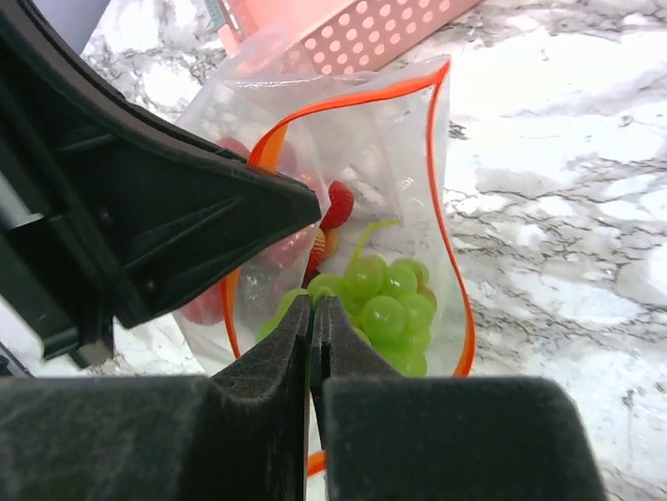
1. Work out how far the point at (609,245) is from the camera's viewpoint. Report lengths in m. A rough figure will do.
0.26 m
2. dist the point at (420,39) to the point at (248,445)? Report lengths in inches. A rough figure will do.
14 in
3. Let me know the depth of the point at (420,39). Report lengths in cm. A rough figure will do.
34 cm
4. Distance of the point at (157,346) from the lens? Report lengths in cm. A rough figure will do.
38 cm
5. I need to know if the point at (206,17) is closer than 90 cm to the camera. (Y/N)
Y
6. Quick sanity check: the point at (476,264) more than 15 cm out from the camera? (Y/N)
Y
